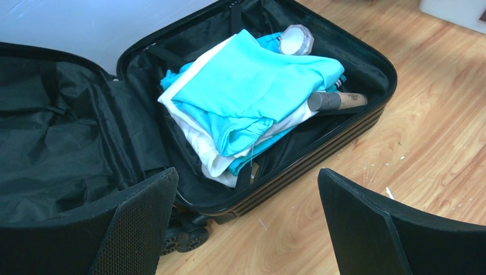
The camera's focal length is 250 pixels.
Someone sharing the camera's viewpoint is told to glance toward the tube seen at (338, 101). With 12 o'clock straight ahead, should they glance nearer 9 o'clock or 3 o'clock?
3 o'clock.
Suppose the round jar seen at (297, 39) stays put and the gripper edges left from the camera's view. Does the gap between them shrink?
No.
